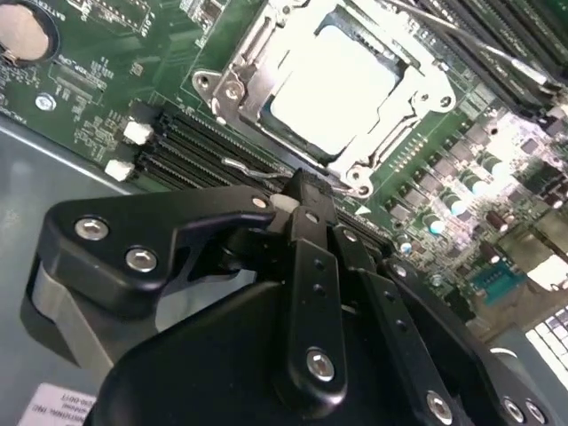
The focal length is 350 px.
Say the depth of the spot at pixel 401,340. Use millimetres. Approx. 81 mm.
Say the depth of the cpu at 333,89. Use millimetres. Approx. 150 mm.
Say the depth of the spot at pixel 71,277. Use millimetres. Approx. 68 mm.
Say the depth of the spot at pixel 343,42. Use millimetres. Approx. 140 mm.
Say the depth of the spot at pixel 528,126. Use millimetres. Approx. 171 mm.
Say the depth of the spot at pixel 307,60. Use millimetres. Approx. 144 mm.
